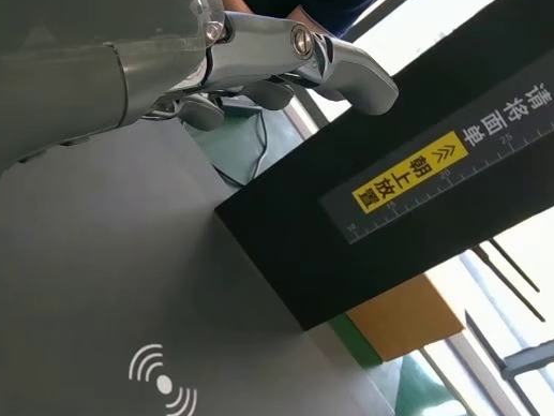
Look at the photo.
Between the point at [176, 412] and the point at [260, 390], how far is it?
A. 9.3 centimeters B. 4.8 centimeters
A
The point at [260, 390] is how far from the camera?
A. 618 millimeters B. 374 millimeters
B
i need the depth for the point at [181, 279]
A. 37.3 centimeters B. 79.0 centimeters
A
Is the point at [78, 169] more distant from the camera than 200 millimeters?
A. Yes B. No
A
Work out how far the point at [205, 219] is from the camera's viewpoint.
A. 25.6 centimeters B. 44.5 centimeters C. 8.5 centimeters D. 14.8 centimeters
B
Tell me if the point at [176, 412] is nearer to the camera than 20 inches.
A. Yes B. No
A
